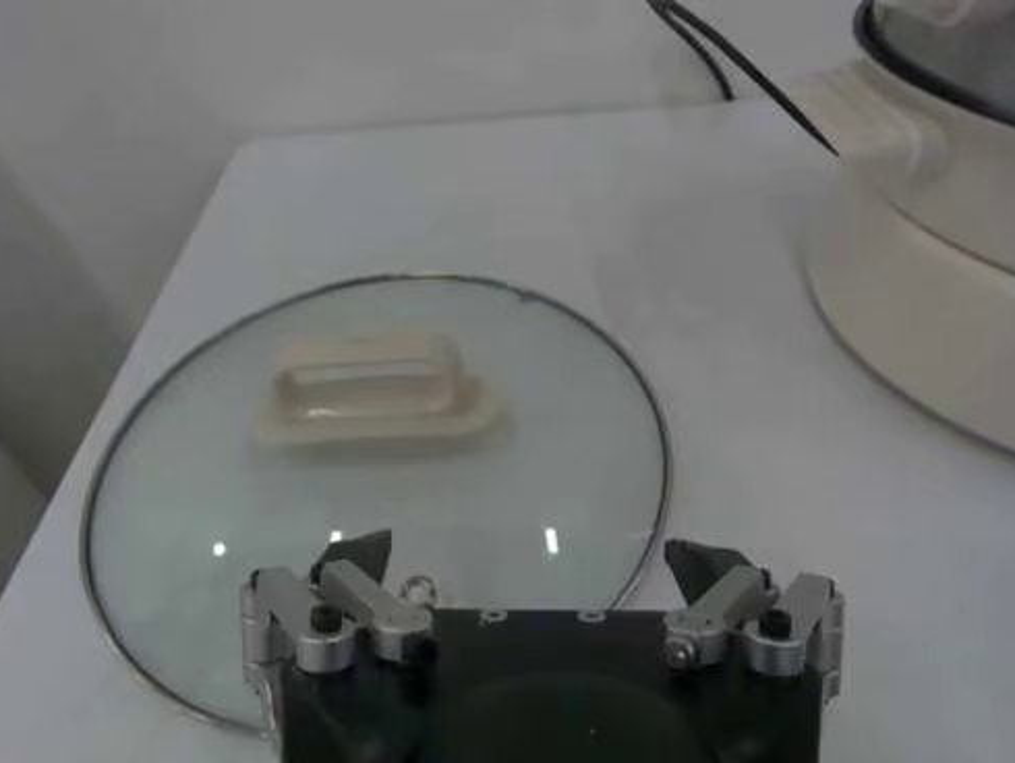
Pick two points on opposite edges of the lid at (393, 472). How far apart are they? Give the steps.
Real size: about 28.3 cm
Endpoints: (86, 577), (645, 386)
Size in the image = sqrt((645 - 86)^2 + (577 - 386)^2) = 591 px
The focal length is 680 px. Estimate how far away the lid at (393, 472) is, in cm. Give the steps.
Depth = focal length * real size / size in the image = 680 * 28.3 / 591 = 32.6 cm
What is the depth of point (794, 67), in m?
0.615
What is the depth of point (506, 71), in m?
0.600
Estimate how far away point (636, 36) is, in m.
0.585
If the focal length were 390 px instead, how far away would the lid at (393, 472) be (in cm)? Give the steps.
Depth = focal length * real size / size in the image = 390 * 28.3 / 591 = 18.7 cm
